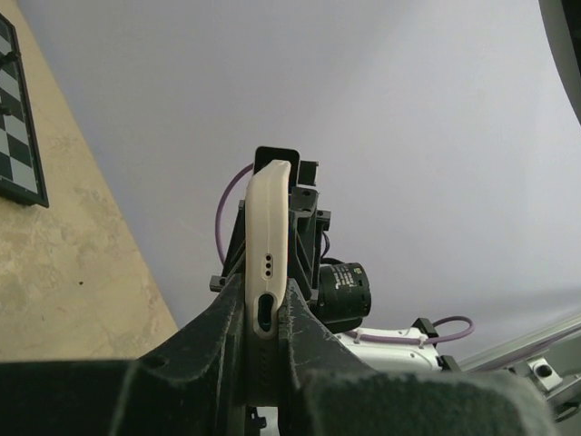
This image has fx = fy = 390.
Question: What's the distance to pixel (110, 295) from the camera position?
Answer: 57 centimetres or so.

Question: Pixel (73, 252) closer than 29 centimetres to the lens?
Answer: no

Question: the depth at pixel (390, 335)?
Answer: It's 47 centimetres away.

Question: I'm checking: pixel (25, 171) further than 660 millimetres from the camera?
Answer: no

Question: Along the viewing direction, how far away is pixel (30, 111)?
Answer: Maybe 53 centimetres.

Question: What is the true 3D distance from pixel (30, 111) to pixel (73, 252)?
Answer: I'd say 20 centimetres.

